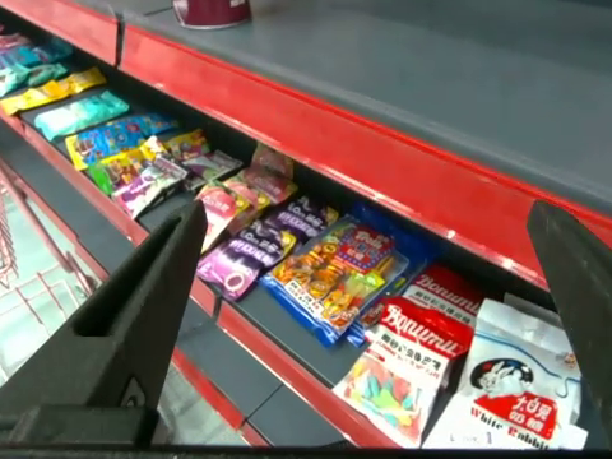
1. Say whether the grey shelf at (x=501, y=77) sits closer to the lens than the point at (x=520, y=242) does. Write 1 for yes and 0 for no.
0
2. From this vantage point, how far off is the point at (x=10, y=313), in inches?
About 52.2 inches
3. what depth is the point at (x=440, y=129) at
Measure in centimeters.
About 21.5 centimeters
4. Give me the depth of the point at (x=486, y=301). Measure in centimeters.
About 53.5 centimeters
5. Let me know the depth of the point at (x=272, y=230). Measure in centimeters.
About 75.6 centimeters
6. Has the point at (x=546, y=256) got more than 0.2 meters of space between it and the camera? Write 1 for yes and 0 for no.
0
